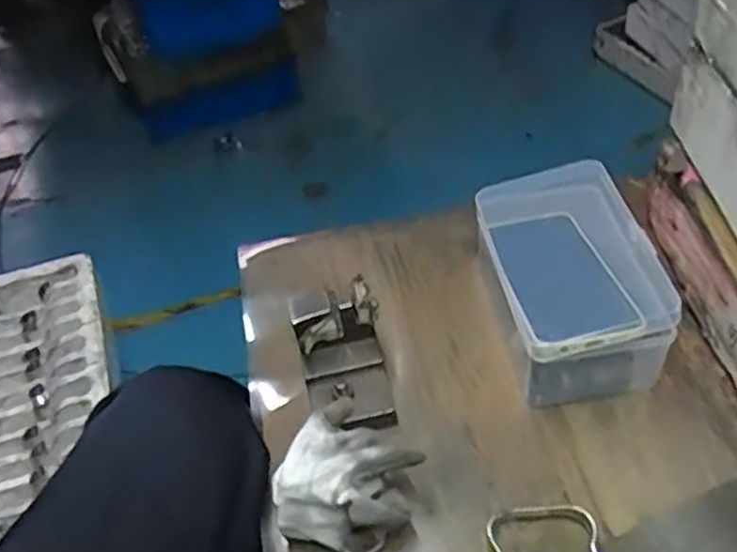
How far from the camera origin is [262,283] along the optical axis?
73.7cm

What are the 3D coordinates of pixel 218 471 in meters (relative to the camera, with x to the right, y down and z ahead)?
(-0.103, 0.134, 0.515)

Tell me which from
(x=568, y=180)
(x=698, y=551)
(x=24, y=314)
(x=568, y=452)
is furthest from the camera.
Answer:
(x=24, y=314)

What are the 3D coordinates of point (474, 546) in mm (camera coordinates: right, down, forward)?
(71, 181, 504)

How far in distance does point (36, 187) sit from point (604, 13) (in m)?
1.962

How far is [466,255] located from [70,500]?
0.393 meters

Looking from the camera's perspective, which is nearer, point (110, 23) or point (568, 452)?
point (568, 452)

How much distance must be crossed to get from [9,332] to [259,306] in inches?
21.04

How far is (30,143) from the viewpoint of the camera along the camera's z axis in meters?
2.368

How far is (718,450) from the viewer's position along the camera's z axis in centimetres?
55.2

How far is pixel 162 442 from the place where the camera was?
0.508 meters

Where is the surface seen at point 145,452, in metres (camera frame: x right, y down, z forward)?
(-0.149, 0.118, 0.502)

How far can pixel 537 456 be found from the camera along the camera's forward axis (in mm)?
553

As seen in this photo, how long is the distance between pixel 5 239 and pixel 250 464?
1860mm

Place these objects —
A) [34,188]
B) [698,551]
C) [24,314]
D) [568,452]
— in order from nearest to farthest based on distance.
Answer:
[698,551]
[568,452]
[24,314]
[34,188]

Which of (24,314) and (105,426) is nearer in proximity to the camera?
(105,426)

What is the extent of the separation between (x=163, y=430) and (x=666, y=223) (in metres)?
0.456

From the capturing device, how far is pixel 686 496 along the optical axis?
52.8cm

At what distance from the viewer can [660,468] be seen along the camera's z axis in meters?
0.547

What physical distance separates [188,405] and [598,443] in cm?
30.1

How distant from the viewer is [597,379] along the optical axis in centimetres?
58.2

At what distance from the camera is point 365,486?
484 mm

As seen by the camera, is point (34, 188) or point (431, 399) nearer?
point (431, 399)
